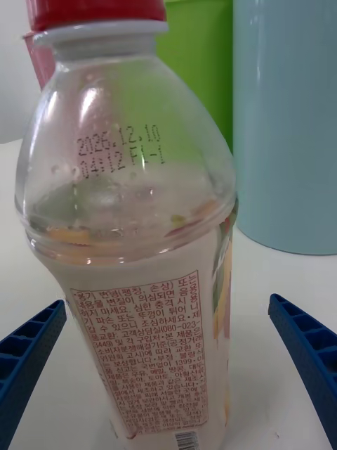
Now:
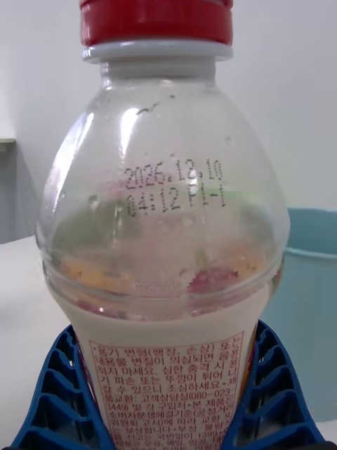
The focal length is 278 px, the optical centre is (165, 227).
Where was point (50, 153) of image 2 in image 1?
out of view
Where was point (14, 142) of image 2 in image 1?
out of view
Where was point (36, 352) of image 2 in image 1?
out of view
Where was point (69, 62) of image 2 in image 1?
out of view
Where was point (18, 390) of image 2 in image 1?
out of view
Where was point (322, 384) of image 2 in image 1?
out of view
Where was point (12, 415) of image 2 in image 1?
out of view
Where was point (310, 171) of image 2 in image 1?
out of view
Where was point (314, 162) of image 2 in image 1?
out of view
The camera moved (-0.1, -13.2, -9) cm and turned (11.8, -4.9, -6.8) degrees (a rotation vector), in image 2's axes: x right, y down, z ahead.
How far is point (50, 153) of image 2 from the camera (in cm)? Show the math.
Same point in image 1: out of view, so can't triangulate
Depth ≈ 116.0 cm
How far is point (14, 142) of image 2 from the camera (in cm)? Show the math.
Same point in image 1: out of view, so can't triangulate
Depth ≈ 144.8 cm
